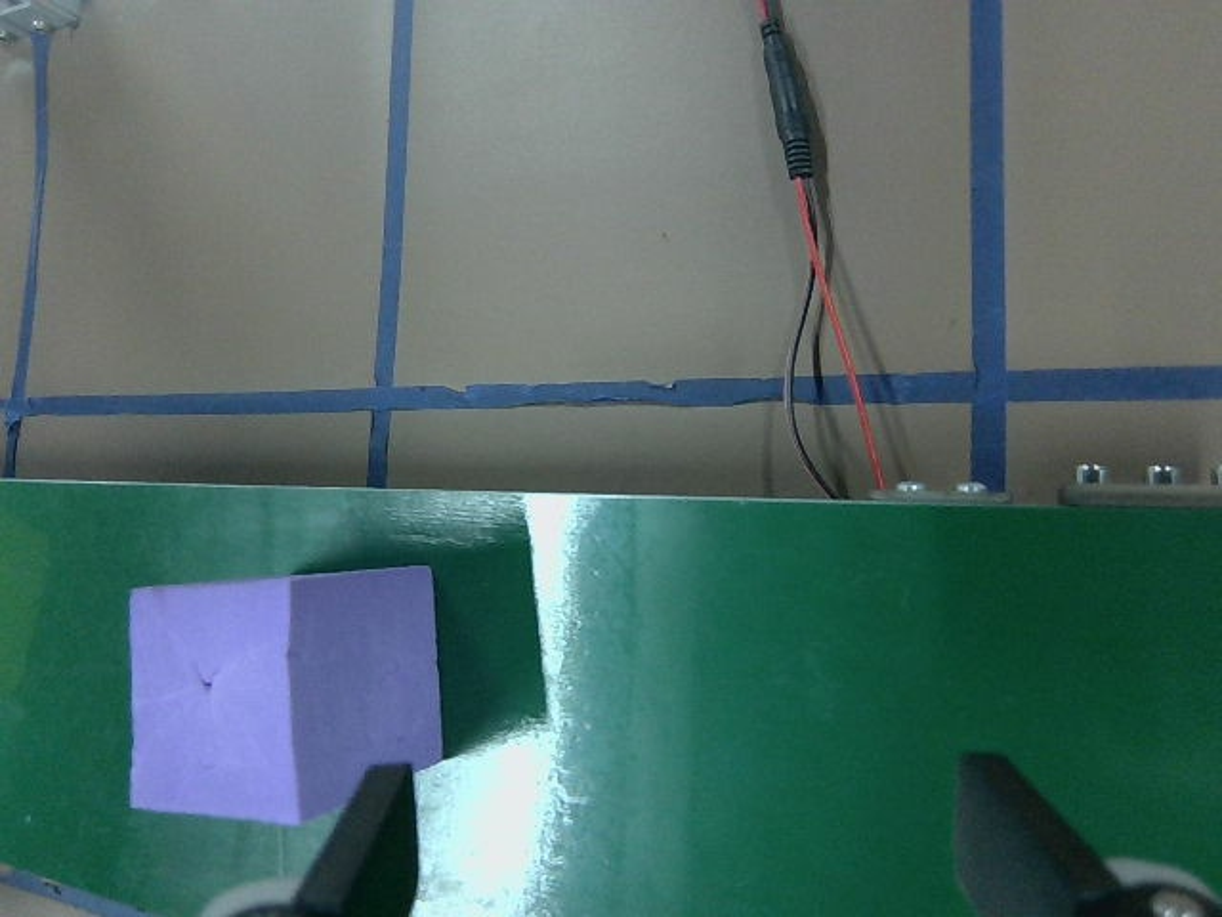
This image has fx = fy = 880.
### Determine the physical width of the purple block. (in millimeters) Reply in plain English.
About 63 millimeters across.

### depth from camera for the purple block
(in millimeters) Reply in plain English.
The depth is 231 millimeters.

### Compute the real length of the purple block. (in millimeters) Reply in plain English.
Around 88 millimeters long.

